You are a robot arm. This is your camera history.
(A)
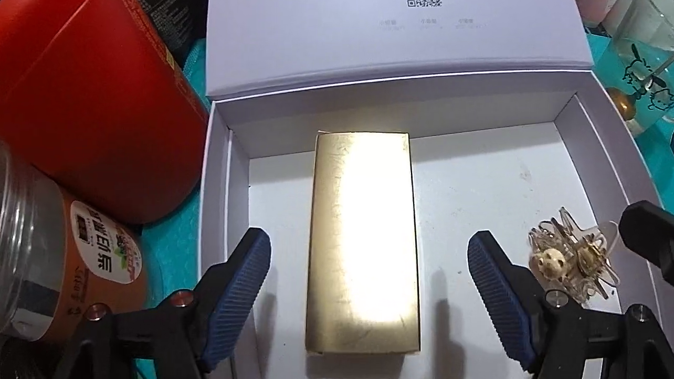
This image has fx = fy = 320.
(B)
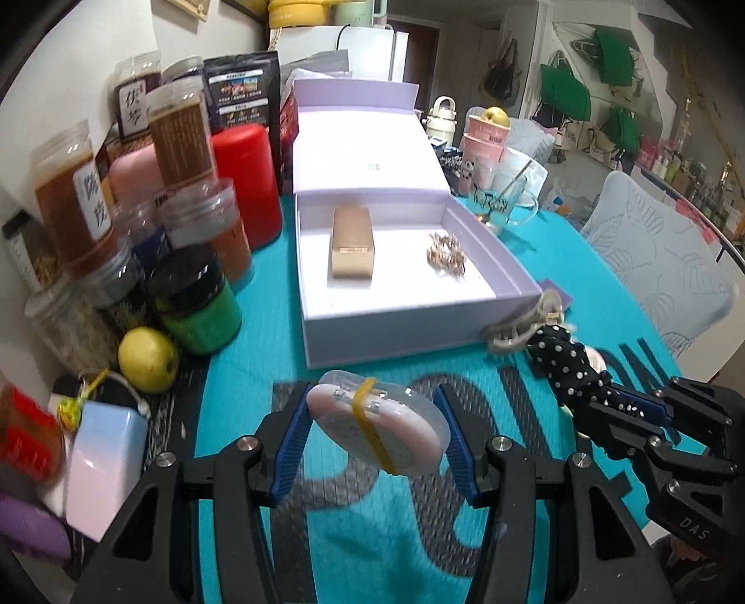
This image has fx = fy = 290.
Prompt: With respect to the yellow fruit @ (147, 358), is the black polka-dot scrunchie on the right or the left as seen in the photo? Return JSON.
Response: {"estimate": "right"}

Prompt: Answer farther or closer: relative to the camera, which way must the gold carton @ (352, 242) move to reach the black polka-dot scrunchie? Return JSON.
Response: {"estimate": "closer"}

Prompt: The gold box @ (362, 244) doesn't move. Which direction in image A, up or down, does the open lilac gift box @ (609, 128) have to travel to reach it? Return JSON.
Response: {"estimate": "down"}

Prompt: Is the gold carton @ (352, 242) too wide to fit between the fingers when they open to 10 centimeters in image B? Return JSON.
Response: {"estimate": false}

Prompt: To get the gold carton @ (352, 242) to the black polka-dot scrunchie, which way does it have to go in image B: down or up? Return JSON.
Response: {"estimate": "down"}

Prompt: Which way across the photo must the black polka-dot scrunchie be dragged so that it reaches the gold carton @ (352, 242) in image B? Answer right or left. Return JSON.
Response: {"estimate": "left"}

